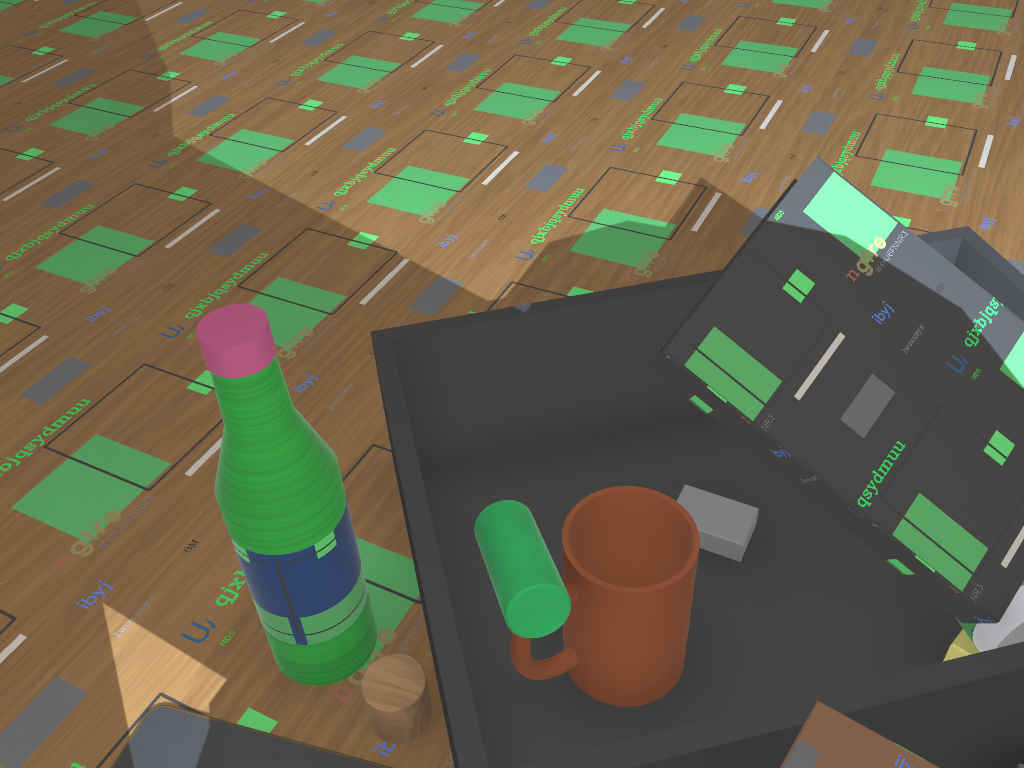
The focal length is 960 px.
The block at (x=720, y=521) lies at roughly 58.5 cm from the camera.
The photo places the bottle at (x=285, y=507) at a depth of 44.3 cm.
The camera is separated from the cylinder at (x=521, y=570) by 43.8 cm.
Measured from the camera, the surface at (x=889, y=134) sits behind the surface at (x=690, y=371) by 53.4 cm.
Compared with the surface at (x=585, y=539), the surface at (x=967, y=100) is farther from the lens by 52.8 cm.
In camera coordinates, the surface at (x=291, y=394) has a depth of 72.2 cm.
